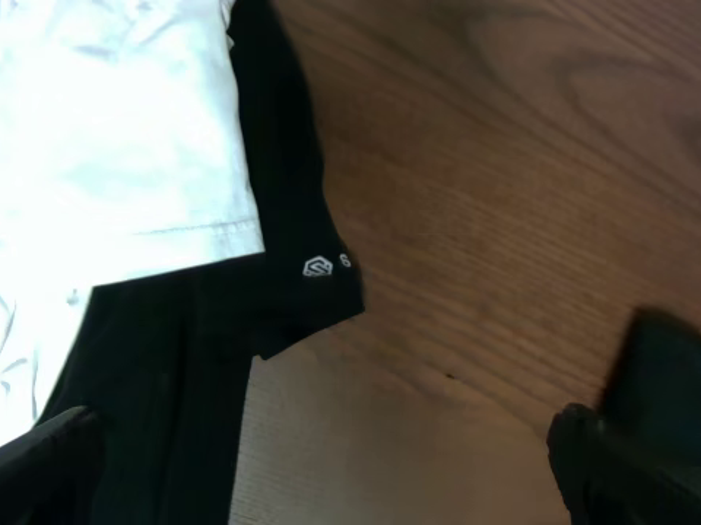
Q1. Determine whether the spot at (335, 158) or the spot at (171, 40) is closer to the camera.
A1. spot at (171, 40)

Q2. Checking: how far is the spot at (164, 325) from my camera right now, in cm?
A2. 27.5

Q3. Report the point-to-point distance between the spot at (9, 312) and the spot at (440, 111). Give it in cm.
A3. 29.9

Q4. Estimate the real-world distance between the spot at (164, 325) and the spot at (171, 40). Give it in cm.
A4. 16.8

